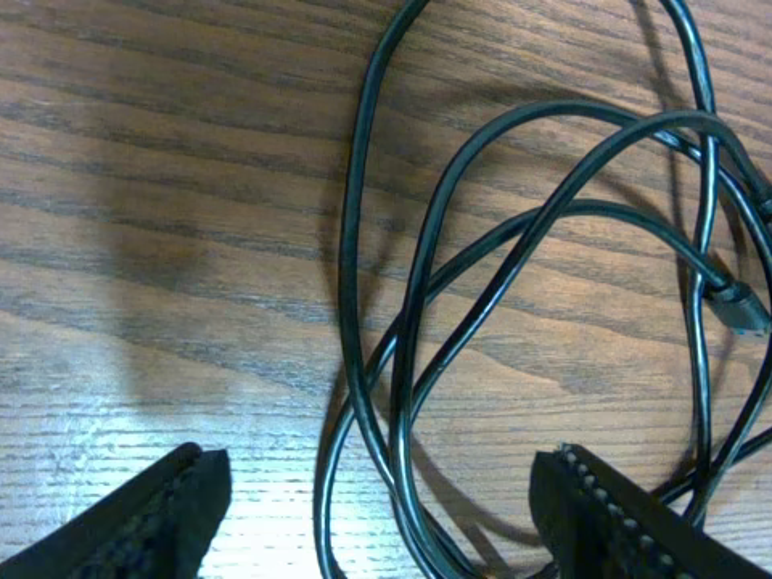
Question: Please report the left/right offset of the small plug at (735, 304) from the gripper. Roughly is fine.
Answer: My estimate is 118 mm right.

Question: Along the direction of approach, how far does the small plug at (735, 304) lie ahead of the tips? Roughly is fine.
Answer: That'd be 82 mm.

